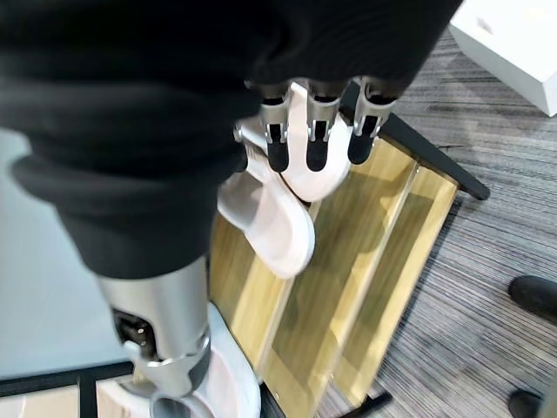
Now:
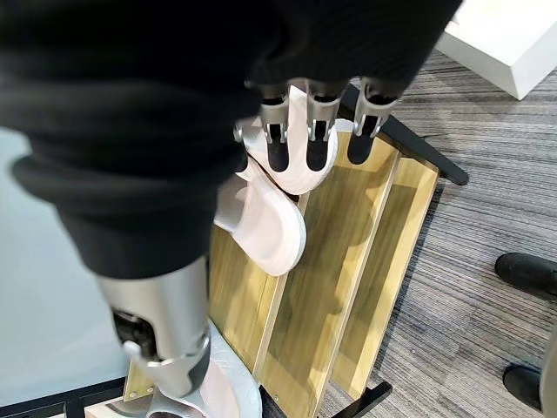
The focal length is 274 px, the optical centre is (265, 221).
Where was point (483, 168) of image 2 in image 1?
[506, 184]
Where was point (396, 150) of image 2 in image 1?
[414, 160]
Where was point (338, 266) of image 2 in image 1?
[346, 273]
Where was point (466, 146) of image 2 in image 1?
[491, 160]
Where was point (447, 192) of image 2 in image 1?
[466, 206]
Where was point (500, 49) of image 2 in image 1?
[532, 64]
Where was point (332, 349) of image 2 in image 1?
[334, 354]
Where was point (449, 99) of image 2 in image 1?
[477, 110]
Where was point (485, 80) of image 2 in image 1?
[516, 93]
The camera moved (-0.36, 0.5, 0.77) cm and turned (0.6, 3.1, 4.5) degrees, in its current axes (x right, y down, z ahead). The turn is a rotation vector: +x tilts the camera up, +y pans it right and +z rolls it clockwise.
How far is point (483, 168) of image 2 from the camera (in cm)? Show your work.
In image 1: (506, 184)
Lens distortion: small
With the camera's turn undone = (506, 184) rotated by (-0.6, -3.1, -4.5) degrees = (477, 171)
Shift in x = 477 - 483 = -6 px, too small to triangulate
Depth by eye ~ 54.3 cm
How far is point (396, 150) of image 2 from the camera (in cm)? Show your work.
In image 1: (414, 160)
Lens distortion: small
With the camera's turn undone = (414, 160) rotated by (-0.6, -3.1, -4.5) degrees = (390, 154)
Shift in x = 390 - 396 = -6 px, too small to triangulate
Depth by eye ~ 40.0 cm
